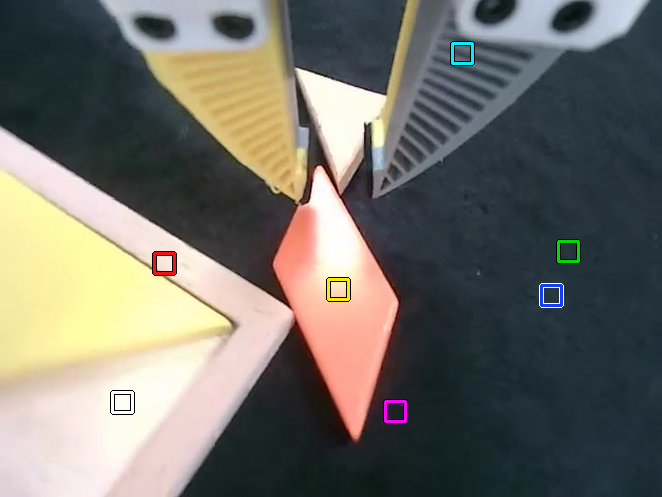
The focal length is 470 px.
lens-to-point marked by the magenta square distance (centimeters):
11.5
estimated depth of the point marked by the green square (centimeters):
13.6
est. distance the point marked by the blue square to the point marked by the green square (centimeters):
1.6
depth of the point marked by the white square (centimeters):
11.2
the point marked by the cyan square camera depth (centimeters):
8.0
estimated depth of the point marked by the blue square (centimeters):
13.0
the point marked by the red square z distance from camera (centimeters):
12.6
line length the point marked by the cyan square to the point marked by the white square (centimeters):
10.5
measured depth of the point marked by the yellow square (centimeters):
12.4
